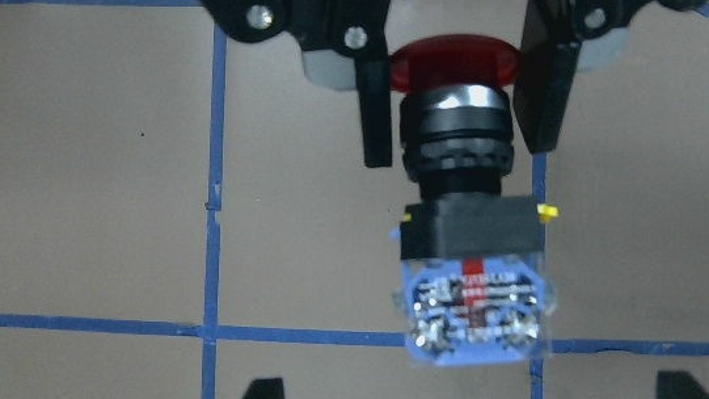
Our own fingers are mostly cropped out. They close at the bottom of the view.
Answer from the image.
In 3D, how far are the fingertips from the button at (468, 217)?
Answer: Distance is 1.9in.
